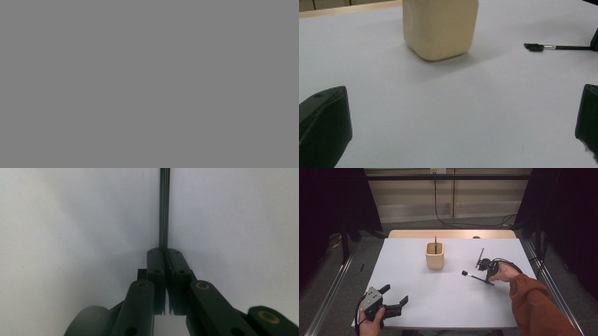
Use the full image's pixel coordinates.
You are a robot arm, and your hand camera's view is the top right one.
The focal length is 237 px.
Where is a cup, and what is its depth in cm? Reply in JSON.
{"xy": [442, 8], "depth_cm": 27.2}
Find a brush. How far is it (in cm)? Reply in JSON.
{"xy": [558, 47], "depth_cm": 38.0}
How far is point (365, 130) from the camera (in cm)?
21.8
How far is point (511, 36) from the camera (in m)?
0.41
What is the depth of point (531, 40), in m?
0.40
